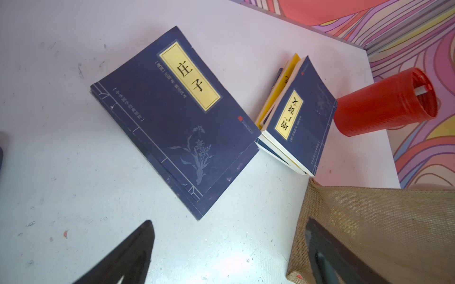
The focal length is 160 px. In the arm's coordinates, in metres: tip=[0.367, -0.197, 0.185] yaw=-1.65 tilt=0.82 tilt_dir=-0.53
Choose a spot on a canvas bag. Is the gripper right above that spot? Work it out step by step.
Canvas bag: at (369, 221)
Going straight down, the gripper lands at: (186, 203)
Offset right in the image ≈ 0.265 m
Offset up in the image ≈ -0.029 m
Image right, in the arm's axes = (cos(yaw), sin(yaw)) = (cos(-1.65), sin(-1.65)) = (-0.079, -0.997)
Image up, in the arm's axes = (-sin(yaw), cos(yaw)) = (0.997, -0.079)
Move = offset right × image right + offset up × image up = 0.265 × (-0.079, -0.997) + (-0.029) × (0.997, -0.079) = (-0.050, -0.262) m
Target = tip + move = (0.367, -0.197) + (-0.050, -0.262) = (0.317, -0.459) m
Length of the move = √((-0.050)² + (-0.262)²) = 0.267 m
Lined up (within 0.02 m)? 0.267 ≥ 0.02, so no
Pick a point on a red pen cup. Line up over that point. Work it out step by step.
Red pen cup: at (384, 108)
Going straight down, the gripper lands at: (186, 203)
Offset right in the image ≈ 0.393 m
Offset up in the image ≈ 0.170 m
Image right, in the arm's axes = (cos(yaw), sin(yaw)) = (cos(-1.65), sin(-1.65)) = (-0.079, -0.997)
Image up, in the arm's axes = (-sin(yaw), cos(yaw)) = (0.997, -0.079)
Move = offset right × image right + offset up × image up = 0.393 × (-0.079, -0.997) + 0.170 × (0.997, -0.079) = (0.138, -0.405) m
Target = tip + move = (0.367, -0.197) + (0.138, -0.405) = (0.505, -0.602) m
Length of the move = √(0.138² + (-0.405)²) = 0.428 m
Lined up before the move (within 0.02 m)? 0.428 ≥ 0.02, so no
